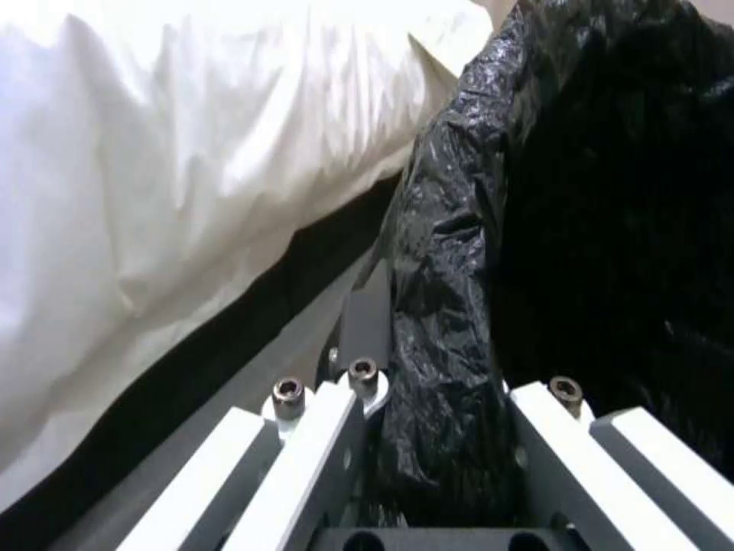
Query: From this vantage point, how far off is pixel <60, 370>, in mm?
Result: Approximately 236 millimeters.
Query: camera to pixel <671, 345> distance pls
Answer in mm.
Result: Approximately 196 millimeters.
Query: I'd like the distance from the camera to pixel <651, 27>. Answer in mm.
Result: Approximately 135 millimeters.
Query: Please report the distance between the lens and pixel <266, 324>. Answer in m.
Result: Approximately 0.490 meters.
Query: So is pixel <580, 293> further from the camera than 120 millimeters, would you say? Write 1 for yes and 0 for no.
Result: 1
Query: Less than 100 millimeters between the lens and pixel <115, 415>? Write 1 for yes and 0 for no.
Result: 0
